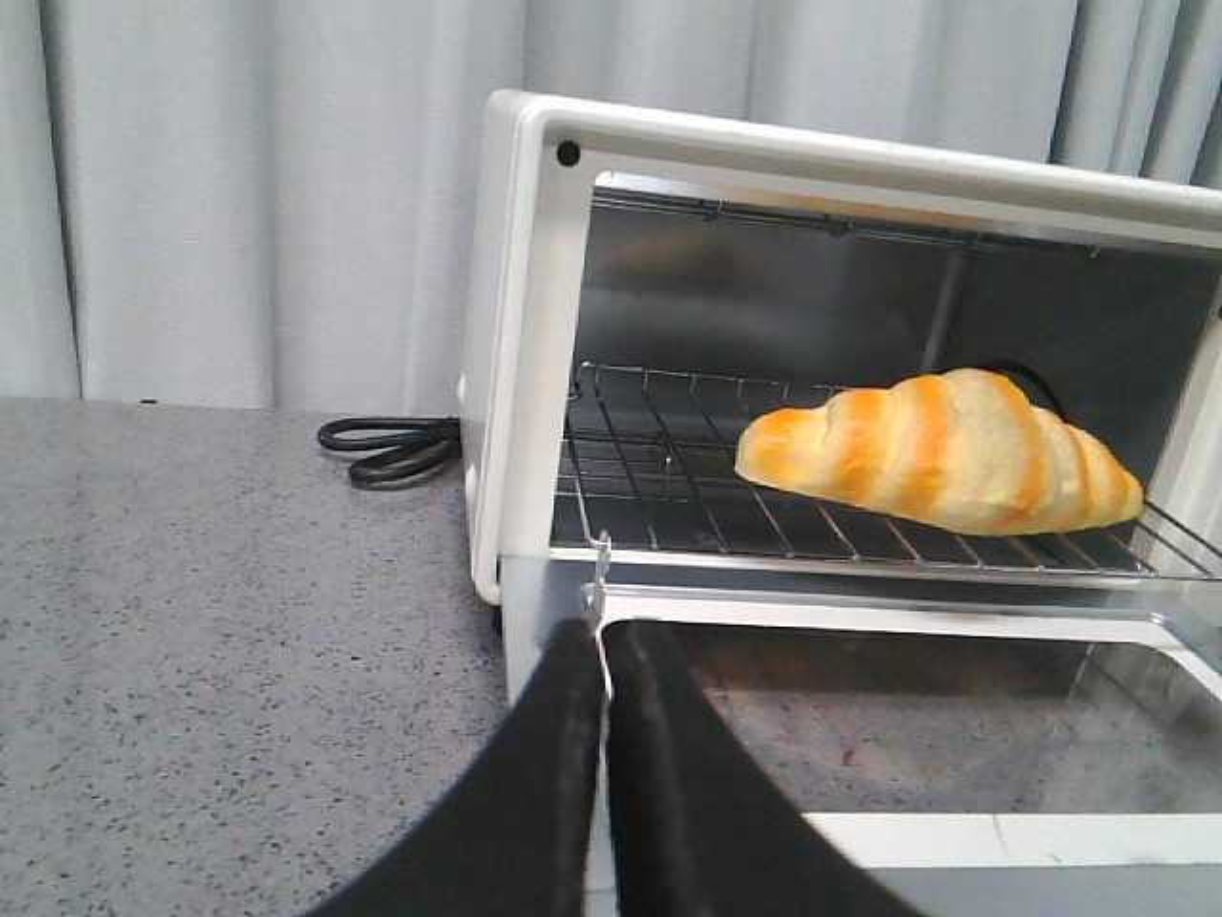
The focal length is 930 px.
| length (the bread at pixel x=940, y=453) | 14.3 centimetres. |
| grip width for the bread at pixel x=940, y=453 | 6.1 centimetres. |
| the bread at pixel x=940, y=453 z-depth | 33.2 centimetres. |
